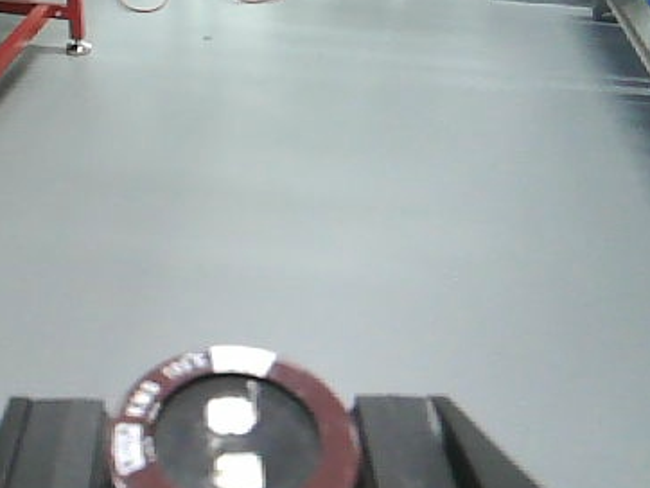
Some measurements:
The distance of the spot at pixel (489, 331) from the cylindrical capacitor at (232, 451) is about 172.8 centimetres.
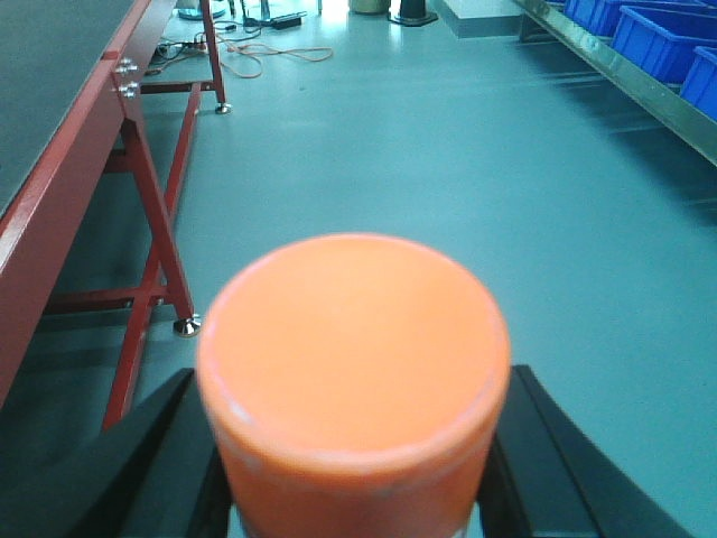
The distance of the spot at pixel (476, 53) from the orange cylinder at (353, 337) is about 358.7 centimetres.
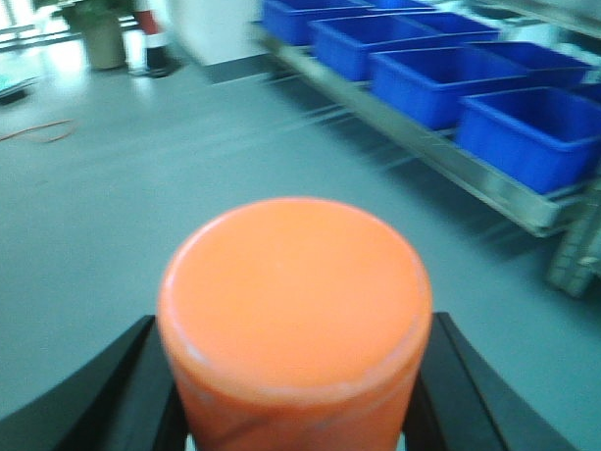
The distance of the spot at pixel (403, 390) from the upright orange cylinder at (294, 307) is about 2.5 centimetres.
